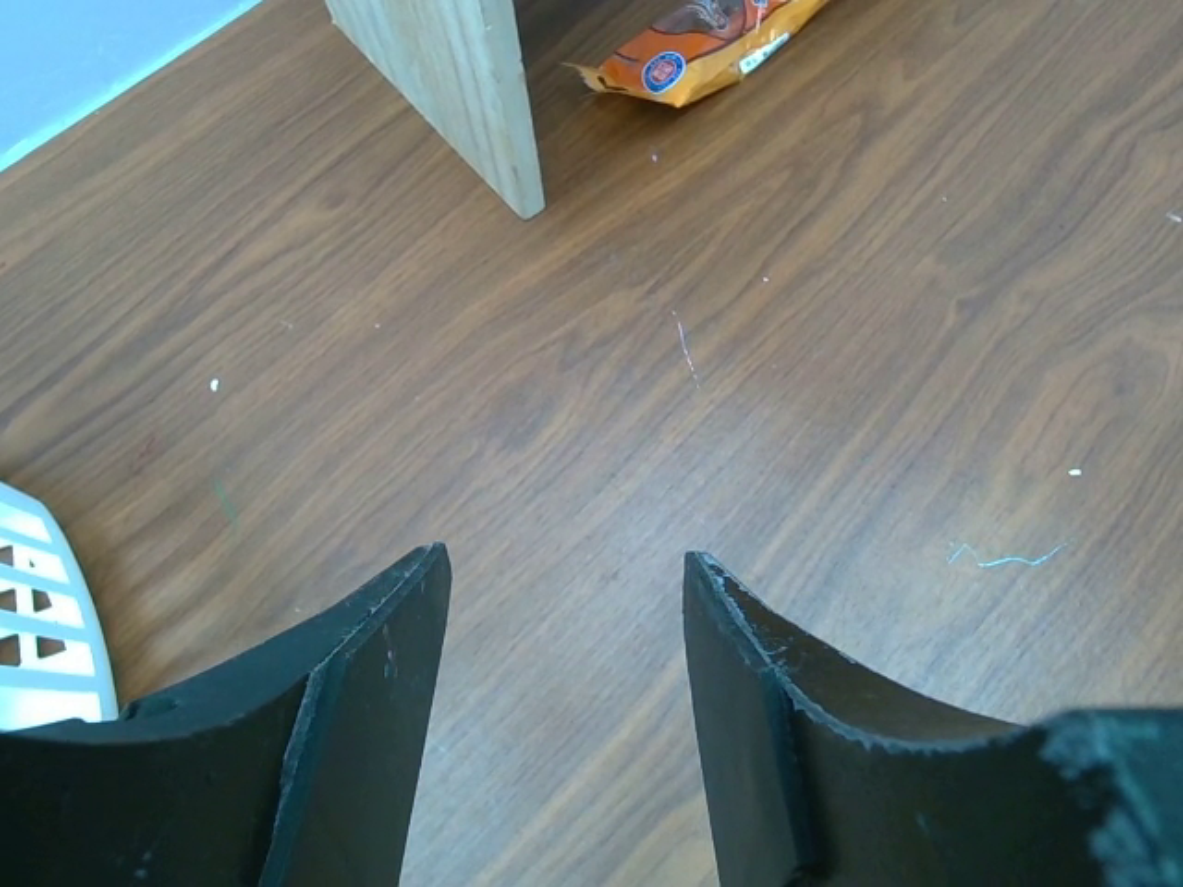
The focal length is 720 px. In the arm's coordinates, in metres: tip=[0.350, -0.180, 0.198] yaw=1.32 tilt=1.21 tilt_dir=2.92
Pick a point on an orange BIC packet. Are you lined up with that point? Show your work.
Orange BIC packet: pixel (708, 45)
Spot straight below the gripper: (609, 653)
Gap right in the image ≈ 0.059 m
Gap up in the image ≈ 0.318 m
Image right, in the arm's axes = (cos(yaw), sin(yaw)) = (cos(1.32), sin(1.32)) = (0.248, 0.969)
Image up, in the arm's axes = (-sin(yaw), cos(yaw)) = (-0.969, 0.248)
Move = gap right × image right + gap up × image up = 0.059 × (0.248, 0.969) + 0.318 × (-0.969, 0.248) = (-0.294, 0.136) m
Target = tip + move = (0.350, -0.180) + (-0.294, 0.136) = (0.056, -0.044) m
Distance to move = √((-0.294)² + 0.136²) = 0.324 m
Lined up (within 0.02 m)? 0.324 ≥ 0.02, so no
